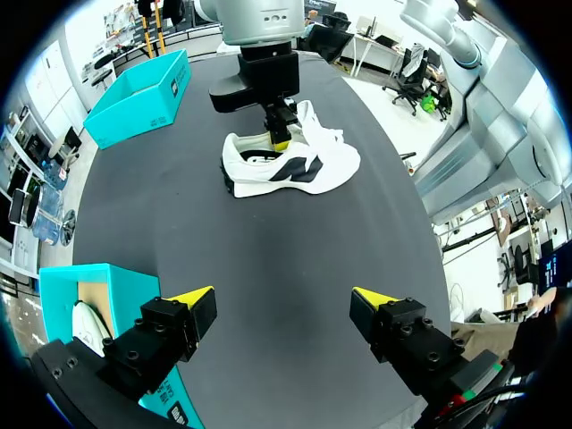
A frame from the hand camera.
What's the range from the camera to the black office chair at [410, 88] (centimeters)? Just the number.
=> 181.5
